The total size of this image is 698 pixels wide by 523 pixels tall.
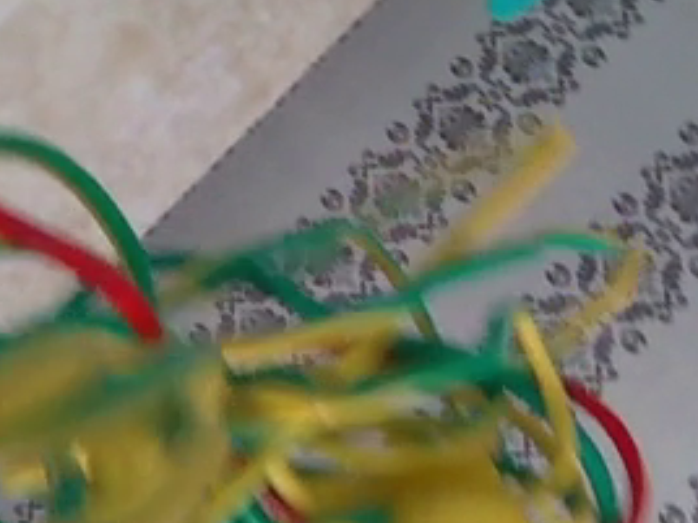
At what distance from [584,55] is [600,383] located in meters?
0.202

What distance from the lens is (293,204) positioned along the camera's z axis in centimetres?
65.4

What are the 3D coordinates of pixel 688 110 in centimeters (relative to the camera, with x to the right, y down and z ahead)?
(20.6, -9.3, 63.6)

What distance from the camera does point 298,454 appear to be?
12.5 cm

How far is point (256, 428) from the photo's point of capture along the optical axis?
0.115 m

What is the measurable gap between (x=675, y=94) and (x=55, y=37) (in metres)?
0.407

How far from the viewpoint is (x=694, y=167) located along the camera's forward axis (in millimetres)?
630

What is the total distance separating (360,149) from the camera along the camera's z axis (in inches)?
25.78

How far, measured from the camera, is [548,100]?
0.647m

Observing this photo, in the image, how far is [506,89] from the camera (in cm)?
65.1

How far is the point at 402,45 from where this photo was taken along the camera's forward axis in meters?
0.663

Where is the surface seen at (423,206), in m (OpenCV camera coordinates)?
(0.045, -0.035, 0.643)

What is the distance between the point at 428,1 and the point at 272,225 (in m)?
0.179

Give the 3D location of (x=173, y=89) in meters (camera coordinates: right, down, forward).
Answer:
(-0.084, -0.082, 0.480)

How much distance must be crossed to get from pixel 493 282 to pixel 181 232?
0.199 m

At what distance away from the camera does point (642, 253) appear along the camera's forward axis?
2.051 feet

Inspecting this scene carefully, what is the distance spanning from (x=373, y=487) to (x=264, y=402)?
0.025 meters

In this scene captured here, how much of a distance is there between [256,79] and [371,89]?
13.6cm
